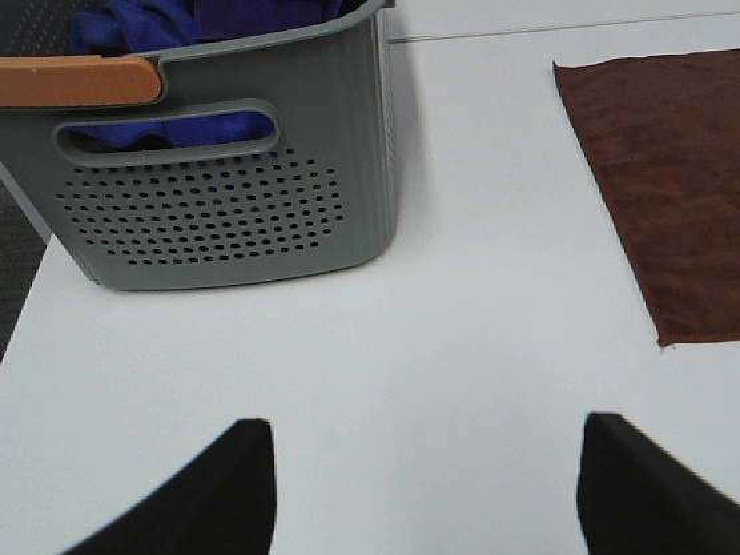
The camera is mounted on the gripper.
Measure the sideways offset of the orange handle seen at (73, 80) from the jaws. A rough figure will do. 0.17 m to the left.
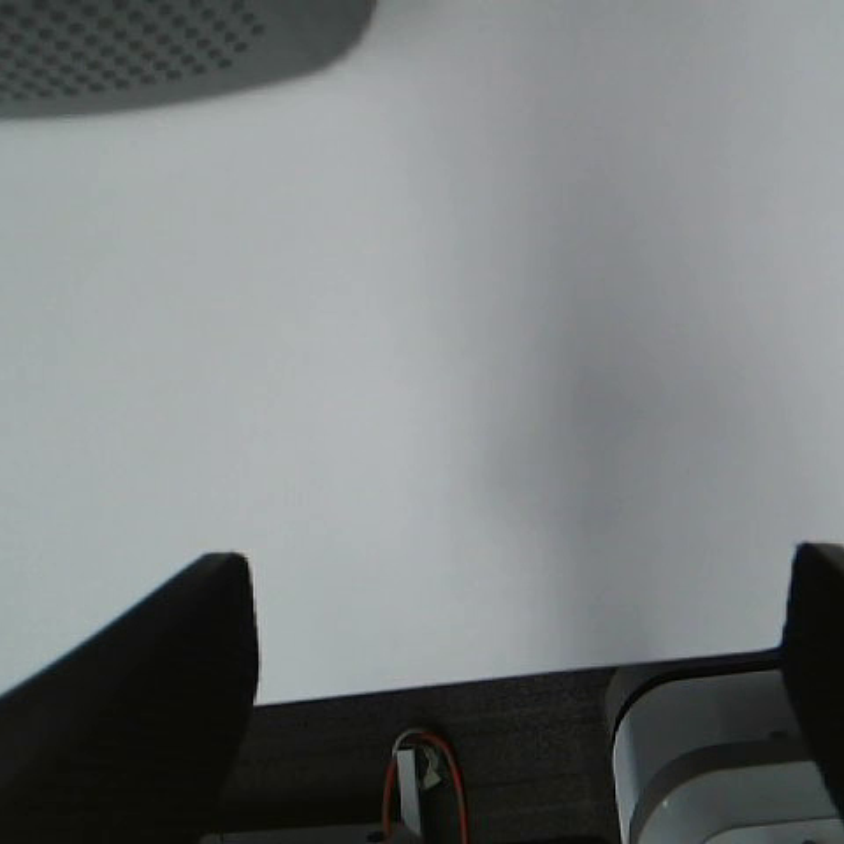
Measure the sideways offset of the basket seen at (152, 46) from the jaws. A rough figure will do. 0.13 m to the left.
